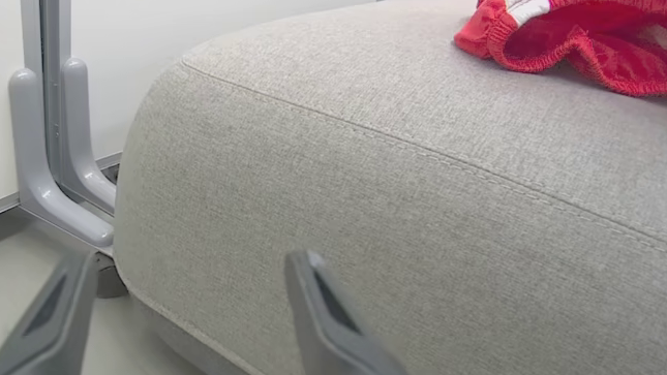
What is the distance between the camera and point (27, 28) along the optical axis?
0.529m

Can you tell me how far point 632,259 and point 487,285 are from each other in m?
0.066

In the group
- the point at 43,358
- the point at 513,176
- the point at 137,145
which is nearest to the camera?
the point at 43,358

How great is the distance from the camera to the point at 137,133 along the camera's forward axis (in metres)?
0.404

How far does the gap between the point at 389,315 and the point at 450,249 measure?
0.189 ft

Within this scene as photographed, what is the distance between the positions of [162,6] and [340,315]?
0.747 meters

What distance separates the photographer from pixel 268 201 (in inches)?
13.58

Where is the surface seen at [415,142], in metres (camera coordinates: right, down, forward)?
(0.046, -0.026, 0.323)

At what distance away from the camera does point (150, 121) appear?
39.4cm

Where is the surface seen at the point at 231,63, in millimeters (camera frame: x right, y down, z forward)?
(-77, -95, 385)

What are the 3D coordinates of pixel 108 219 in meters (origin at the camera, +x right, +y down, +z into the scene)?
(-0.302, 0.041, 0.640)

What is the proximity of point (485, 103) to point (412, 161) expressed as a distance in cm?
6.7

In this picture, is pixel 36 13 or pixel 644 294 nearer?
pixel 644 294

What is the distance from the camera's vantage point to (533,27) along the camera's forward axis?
39.1cm

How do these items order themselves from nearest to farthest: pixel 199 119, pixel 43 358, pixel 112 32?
pixel 43 358 < pixel 199 119 < pixel 112 32

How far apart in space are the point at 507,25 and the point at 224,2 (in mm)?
602

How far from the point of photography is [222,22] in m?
0.882

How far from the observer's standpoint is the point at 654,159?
0.322 meters

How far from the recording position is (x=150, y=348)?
0.538 m

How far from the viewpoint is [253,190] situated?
348 millimetres

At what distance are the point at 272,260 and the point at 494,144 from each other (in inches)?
6.10

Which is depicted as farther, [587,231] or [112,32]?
[112,32]

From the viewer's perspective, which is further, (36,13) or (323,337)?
(36,13)
